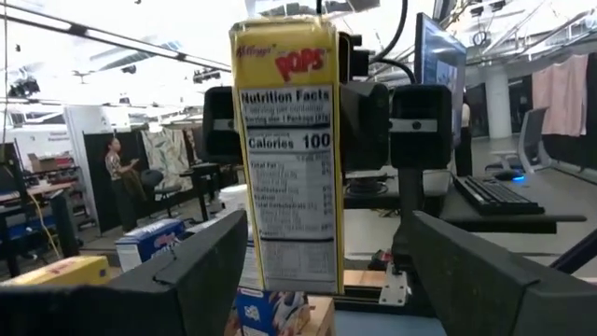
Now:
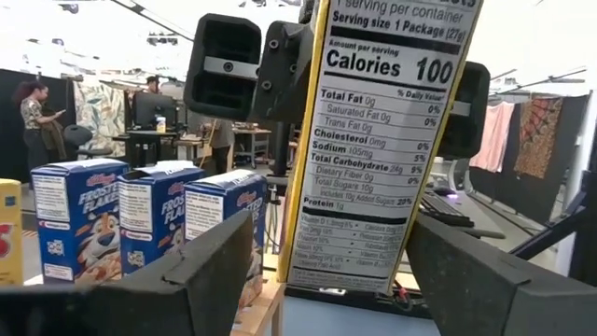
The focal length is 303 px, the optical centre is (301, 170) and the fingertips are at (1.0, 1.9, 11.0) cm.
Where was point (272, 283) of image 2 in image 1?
[321, 307]
